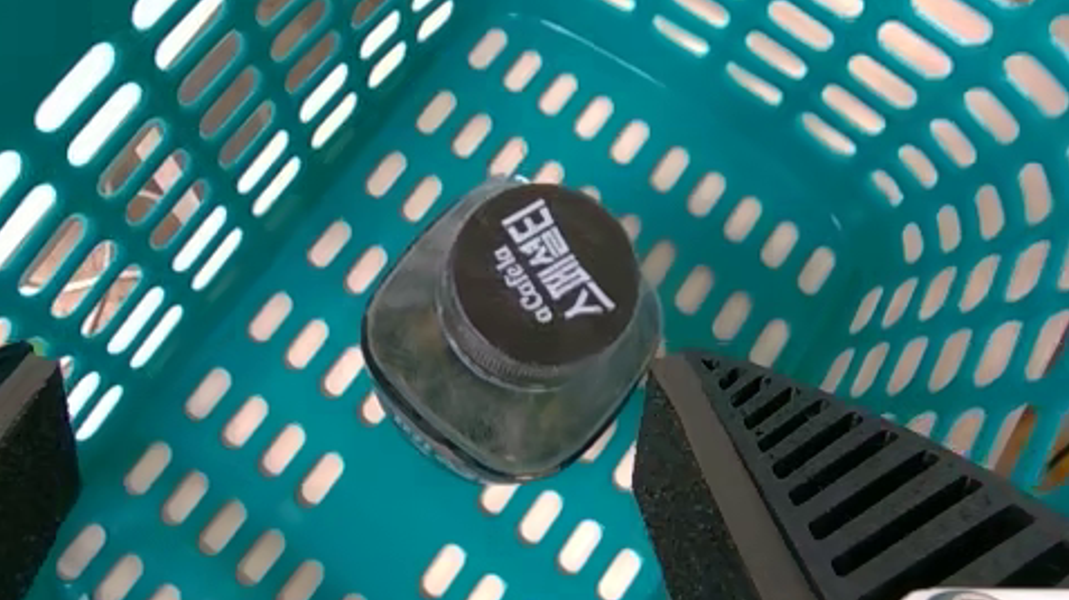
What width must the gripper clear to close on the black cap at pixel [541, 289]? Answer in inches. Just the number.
1.6
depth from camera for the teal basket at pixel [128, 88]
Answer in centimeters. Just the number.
22.7
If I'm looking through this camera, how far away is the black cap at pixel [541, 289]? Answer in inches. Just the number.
6.8
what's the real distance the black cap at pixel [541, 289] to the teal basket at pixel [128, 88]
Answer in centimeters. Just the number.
12.5
